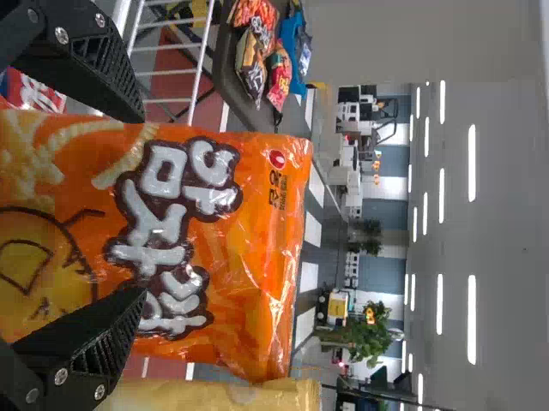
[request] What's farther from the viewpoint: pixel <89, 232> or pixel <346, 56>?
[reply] pixel <346, 56>
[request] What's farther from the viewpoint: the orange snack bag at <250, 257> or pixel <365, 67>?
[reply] pixel <365, 67>
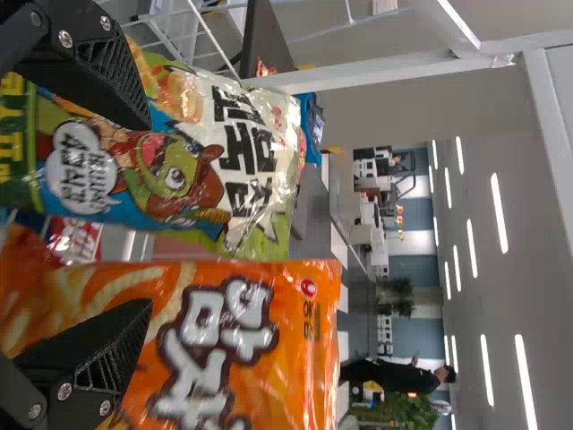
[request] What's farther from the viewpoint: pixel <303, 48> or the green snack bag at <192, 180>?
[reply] pixel <303, 48>
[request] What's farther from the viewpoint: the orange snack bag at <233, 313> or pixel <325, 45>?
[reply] pixel <325, 45>
